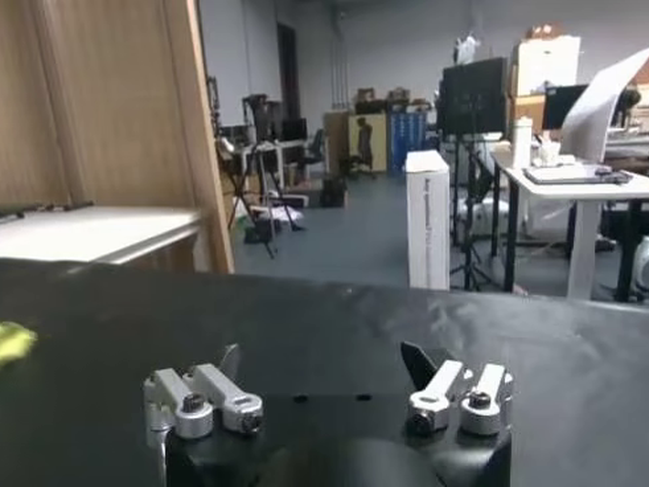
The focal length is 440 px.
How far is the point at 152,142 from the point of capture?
1675 mm

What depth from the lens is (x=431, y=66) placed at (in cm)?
728.5

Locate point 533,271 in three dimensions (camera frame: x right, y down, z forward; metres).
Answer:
(1.382, 0.190, 2.955)

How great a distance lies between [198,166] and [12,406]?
3.843 ft

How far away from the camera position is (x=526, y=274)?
2.936 meters

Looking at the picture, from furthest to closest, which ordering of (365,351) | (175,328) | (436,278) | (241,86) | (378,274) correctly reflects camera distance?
(241,86) > (378,274) > (436,278) > (175,328) > (365,351)

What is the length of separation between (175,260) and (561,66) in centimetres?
695.9

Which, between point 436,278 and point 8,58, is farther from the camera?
point 8,58

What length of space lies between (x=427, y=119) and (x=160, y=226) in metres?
6.612

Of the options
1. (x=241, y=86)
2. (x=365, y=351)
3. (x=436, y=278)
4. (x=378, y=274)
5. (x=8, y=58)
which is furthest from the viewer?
(x=241, y=86)

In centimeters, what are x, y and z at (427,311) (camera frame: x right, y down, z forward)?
(13.2, 8.8, 56.9)

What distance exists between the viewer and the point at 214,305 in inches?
24.56

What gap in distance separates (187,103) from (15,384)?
1.226m

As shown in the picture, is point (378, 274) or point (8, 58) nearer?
point (8, 58)

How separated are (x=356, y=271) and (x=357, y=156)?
4.429m

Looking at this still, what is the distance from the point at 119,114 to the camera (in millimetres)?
1662

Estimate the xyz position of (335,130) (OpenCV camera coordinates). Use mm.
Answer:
(161, -1842, 7175)

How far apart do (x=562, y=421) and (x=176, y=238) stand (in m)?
1.112

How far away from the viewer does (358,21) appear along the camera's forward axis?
23.612 ft

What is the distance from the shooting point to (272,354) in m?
0.483

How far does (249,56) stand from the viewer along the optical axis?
674.8cm

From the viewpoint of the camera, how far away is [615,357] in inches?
17.50

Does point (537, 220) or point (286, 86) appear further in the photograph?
point (286, 86)
